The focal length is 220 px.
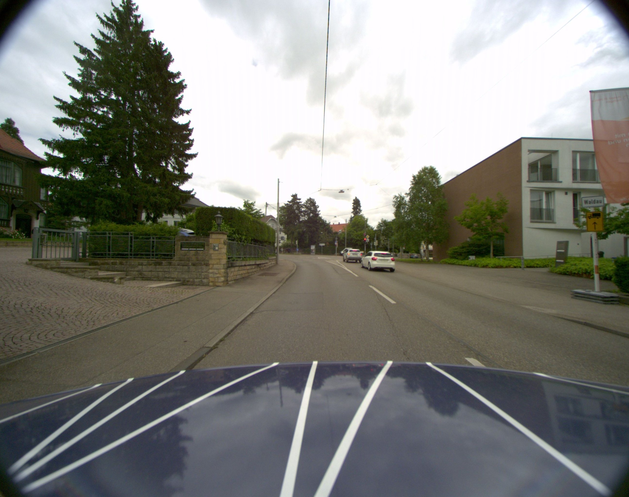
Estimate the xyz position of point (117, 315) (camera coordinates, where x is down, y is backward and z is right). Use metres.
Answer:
(1.49, -5.08, -4.57)

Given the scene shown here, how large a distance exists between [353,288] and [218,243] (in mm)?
5637

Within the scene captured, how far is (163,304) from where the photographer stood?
6.22 m

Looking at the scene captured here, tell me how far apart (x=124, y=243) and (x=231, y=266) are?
4.24 meters

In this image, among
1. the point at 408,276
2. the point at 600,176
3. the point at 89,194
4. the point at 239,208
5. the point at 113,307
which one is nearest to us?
the point at 113,307

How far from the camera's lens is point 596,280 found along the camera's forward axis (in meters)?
10.1

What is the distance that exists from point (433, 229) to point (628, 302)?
73.0 feet

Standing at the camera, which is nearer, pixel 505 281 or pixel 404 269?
pixel 505 281

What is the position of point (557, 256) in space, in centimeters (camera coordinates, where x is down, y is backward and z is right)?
(30, -1217, 1333)

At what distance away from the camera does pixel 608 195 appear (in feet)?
23.6

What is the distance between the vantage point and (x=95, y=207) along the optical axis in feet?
56.8

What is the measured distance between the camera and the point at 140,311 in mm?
5515

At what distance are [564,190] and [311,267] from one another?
21.5 meters

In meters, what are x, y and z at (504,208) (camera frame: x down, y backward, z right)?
(-3.32, -17.35, 14.81)

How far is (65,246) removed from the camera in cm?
818

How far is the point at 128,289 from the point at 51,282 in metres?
1.74

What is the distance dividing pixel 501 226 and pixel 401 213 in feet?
35.0

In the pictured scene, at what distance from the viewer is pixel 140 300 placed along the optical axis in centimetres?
633

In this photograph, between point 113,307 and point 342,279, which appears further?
point 342,279

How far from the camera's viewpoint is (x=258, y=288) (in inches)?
371

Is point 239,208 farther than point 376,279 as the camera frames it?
Yes

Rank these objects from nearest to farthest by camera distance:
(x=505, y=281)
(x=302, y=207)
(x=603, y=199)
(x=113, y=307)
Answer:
(x=113, y=307)
(x=603, y=199)
(x=505, y=281)
(x=302, y=207)

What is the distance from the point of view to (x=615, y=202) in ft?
23.2
